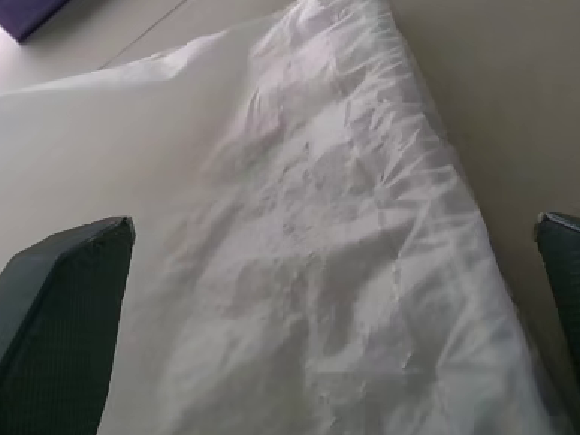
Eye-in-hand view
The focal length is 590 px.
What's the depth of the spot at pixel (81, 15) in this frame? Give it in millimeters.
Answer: roughly 366 millimeters
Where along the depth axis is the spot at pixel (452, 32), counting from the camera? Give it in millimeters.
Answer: roughly 172 millimeters
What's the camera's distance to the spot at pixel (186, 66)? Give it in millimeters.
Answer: roughly 207 millimeters
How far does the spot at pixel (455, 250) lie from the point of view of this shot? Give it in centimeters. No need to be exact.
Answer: roughly 10 centimeters
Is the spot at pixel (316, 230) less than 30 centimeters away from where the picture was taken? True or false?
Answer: true
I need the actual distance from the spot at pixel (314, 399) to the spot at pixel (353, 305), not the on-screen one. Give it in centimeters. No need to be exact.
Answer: roughly 2 centimeters
